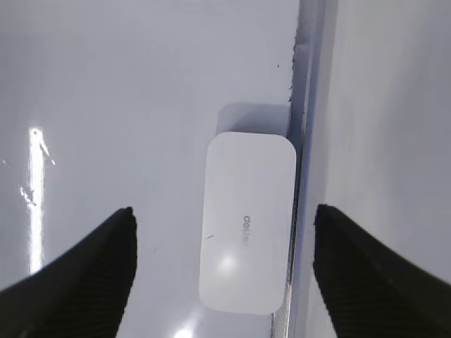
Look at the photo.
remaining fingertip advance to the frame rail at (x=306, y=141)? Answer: 5.3 inches
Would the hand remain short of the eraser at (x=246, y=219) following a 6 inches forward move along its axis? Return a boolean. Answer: false
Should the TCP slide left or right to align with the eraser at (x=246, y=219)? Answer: right
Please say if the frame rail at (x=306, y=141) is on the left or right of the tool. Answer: right
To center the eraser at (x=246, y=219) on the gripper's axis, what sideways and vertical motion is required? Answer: right by 0.7 inches, down by 2.5 inches
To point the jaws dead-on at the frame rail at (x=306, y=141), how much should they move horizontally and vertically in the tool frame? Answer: right by 2.5 inches, down by 0.9 inches
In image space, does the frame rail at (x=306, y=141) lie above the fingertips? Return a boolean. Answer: true
